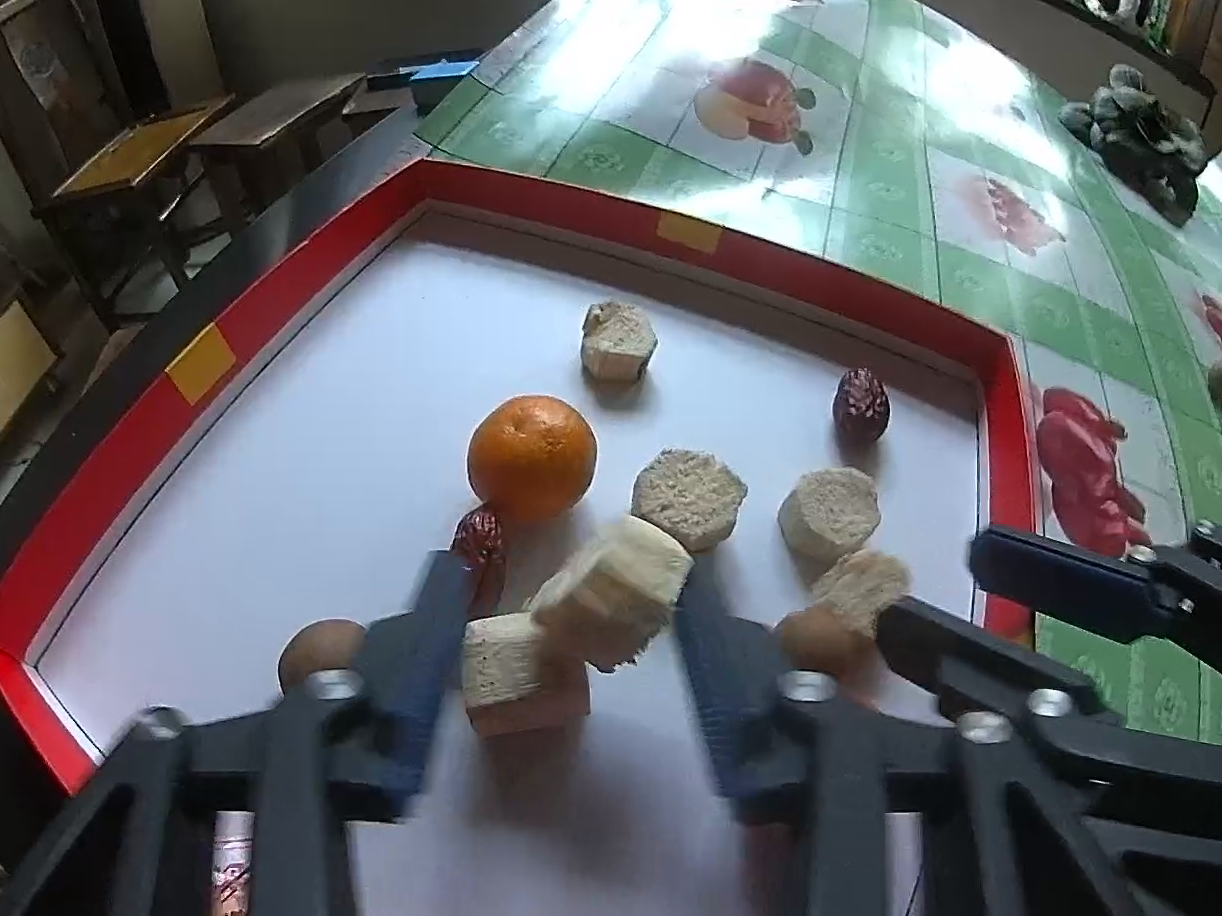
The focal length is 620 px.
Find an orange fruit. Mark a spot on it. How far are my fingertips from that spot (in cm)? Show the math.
Where the fingertips would meet: pixel (564, 587), depth ≈ 13.1 cm
Orange fruit: pixel (531, 455), depth ≈ 15.1 cm
Forward = object depth − fingertip depth = 15.1 − 13.1 = 2.0 cm
Right of the fingertips ≈ -0.8 cm
Down from the fingertips ≈ -2.8 cm
Distance = √(forward² + right² + down²) = √(2.0² + (-0.8)² + (-2.8)²) = 3.5 cm
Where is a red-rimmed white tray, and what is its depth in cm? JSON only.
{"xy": [564, 907], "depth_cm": 10.8}
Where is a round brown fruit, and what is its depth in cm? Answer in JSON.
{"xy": [325, 645], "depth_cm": 12.6}
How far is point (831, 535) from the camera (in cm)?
15.4
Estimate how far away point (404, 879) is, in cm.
11.1
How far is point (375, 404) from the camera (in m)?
0.200
